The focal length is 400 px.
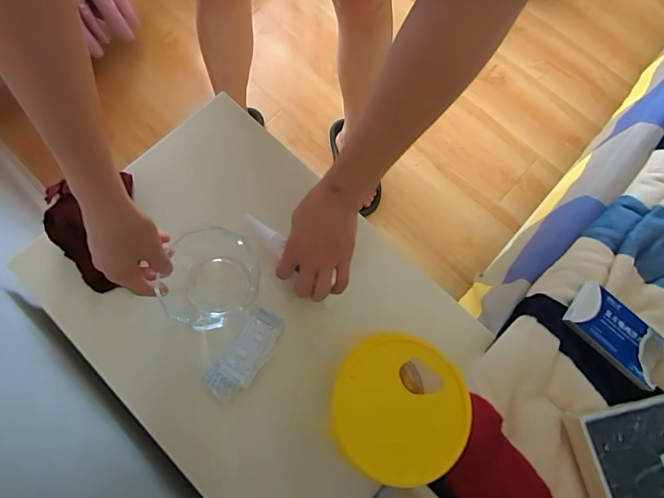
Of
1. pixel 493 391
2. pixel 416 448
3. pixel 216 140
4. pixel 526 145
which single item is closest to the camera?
pixel 416 448

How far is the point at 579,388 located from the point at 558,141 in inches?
35.46

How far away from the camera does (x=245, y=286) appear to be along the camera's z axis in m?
0.497

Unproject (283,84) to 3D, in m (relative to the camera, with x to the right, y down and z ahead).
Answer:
(-0.144, -0.486, 1.123)

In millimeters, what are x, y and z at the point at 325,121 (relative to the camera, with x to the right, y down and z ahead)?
(-19, -354, 1060)

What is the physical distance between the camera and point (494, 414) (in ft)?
1.331

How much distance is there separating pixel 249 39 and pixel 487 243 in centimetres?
73.6

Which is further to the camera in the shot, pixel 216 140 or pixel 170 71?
pixel 170 71

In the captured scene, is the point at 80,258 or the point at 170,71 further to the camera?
the point at 170,71

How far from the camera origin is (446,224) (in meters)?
1.036

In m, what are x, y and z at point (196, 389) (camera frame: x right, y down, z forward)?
(-0.155, 0.159, 0.463)

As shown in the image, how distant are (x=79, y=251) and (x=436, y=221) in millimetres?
814

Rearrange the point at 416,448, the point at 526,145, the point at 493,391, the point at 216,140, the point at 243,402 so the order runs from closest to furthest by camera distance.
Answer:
the point at 416,448, the point at 493,391, the point at 243,402, the point at 216,140, the point at 526,145

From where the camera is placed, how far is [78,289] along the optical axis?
0.472 meters

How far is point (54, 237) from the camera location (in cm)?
45.6

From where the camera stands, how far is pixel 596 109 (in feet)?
3.789

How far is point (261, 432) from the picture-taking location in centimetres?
46.0

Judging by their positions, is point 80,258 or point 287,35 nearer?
point 80,258

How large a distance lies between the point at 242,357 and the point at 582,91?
1283 millimetres

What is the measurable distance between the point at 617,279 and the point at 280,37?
109.9 cm

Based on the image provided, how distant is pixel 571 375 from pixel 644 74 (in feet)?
2.508

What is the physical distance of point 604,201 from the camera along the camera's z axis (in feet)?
1.880

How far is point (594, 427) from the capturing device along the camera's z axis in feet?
1.277
